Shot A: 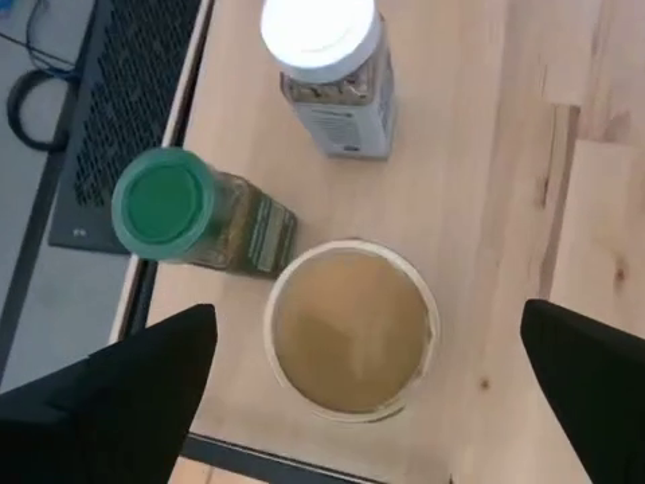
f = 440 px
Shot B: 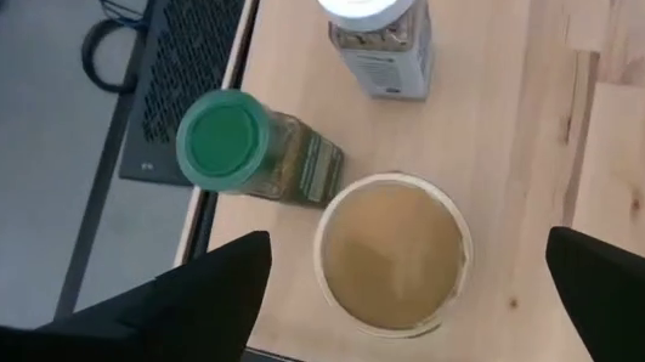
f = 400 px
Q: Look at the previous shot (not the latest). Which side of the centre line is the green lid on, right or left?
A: left
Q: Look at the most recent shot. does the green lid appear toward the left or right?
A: left
